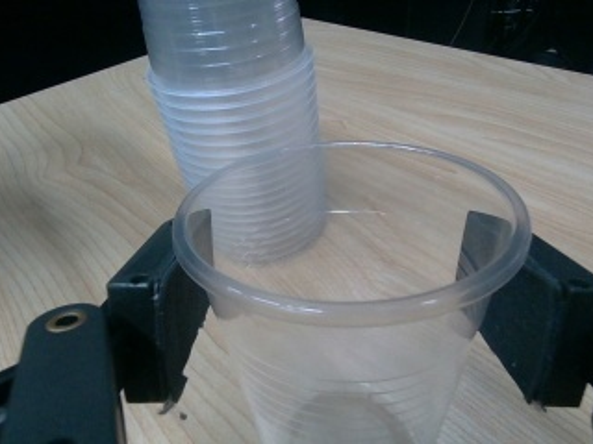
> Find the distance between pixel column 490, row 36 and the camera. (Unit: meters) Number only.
1.471
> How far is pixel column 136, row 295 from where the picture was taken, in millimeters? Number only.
64
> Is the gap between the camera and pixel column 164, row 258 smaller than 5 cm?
No
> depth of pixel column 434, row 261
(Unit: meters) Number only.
0.097
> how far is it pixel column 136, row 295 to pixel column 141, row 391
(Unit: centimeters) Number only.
2.0
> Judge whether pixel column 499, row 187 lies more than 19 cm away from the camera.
No
